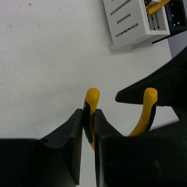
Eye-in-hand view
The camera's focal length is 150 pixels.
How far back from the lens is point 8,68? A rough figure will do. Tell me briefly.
Roughly 30 cm.

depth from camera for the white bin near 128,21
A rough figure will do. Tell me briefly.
38 cm from the camera.

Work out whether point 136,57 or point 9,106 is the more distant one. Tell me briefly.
Point 136,57.

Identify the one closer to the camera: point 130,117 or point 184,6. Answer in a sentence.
The closer one is point 130,117.

